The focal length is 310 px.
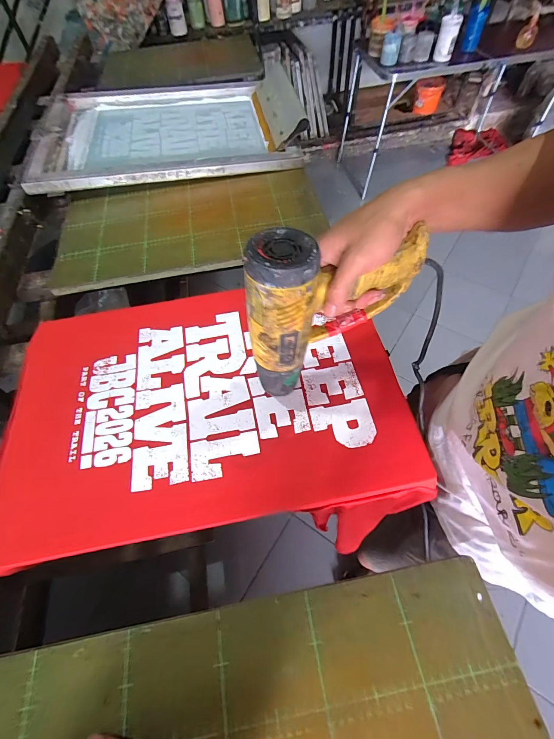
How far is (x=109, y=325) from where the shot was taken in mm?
569

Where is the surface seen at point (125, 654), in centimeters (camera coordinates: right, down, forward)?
(-16.5, 31.1, 34.1)

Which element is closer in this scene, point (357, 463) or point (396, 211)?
point (396, 211)

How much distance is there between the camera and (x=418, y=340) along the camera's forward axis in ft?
5.030

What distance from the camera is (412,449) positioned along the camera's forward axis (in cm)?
44.3

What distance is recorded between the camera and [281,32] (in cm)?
200.0

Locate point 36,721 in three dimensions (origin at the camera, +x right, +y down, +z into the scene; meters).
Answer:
(-0.245, 0.359, 0.318)

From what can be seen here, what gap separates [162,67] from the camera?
1.283m

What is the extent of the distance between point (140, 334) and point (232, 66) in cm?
132.1

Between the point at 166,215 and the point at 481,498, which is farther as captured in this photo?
the point at 166,215

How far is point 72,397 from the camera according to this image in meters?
0.503

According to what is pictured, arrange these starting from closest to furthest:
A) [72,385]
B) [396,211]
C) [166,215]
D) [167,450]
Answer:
[396,211] < [167,450] < [72,385] < [166,215]

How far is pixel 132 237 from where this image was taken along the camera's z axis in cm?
70.8

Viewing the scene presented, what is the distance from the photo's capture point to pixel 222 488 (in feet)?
1.388

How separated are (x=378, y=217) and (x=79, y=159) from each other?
35.07 inches

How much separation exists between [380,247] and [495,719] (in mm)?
463

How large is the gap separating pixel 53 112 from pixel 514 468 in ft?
4.469

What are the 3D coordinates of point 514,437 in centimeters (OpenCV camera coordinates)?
(21.3, 6.1, 28.1)

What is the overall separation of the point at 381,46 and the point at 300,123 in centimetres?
159.7

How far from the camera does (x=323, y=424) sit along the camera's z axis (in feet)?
1.513

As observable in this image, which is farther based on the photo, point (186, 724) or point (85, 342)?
point (85, 342)

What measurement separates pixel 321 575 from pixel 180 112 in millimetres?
1670

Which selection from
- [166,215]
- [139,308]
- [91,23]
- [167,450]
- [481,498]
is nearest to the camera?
[481,498]
